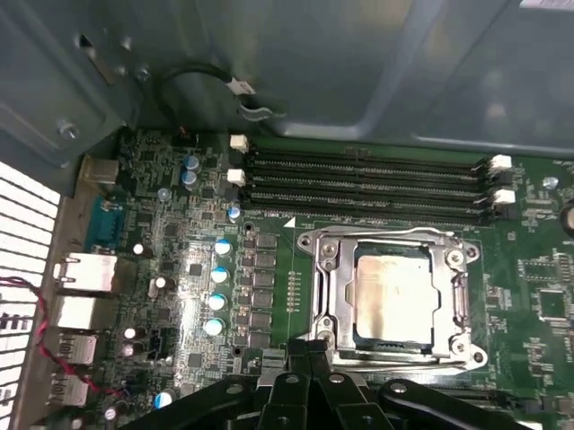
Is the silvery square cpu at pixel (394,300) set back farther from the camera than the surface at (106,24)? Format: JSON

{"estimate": true}

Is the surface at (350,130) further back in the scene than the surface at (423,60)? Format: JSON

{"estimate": true}

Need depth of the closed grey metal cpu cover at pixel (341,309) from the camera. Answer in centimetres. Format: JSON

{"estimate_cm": 18.4}

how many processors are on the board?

There's one processor in view.

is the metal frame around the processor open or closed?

It's closed, lying flat around the processor.

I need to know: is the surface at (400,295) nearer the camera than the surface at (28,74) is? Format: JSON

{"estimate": false}

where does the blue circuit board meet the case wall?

The circuit board is green, not blue, and it meets the grey case wall along the top of the photo.

